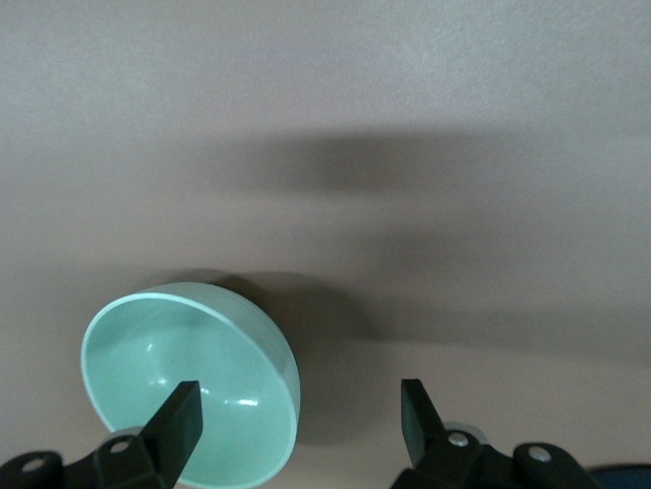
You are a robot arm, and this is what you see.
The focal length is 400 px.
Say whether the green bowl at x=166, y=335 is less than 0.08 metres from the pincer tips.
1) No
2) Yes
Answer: 1
